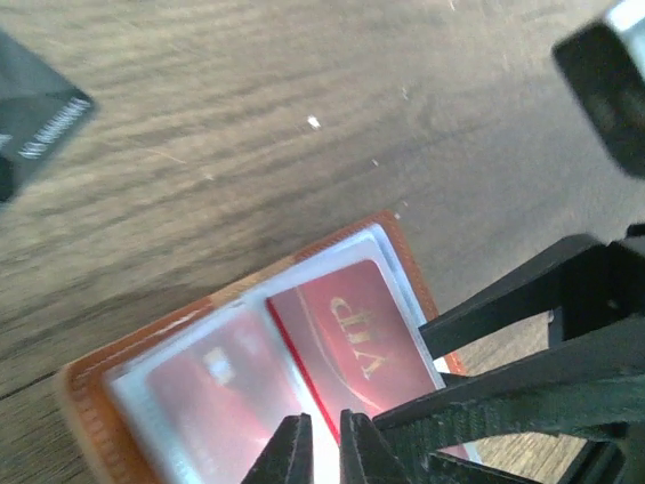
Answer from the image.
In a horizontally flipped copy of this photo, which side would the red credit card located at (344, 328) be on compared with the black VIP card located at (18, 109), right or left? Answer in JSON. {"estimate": "left"}
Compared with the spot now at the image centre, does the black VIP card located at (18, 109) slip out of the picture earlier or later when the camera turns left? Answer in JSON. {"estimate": "later"}
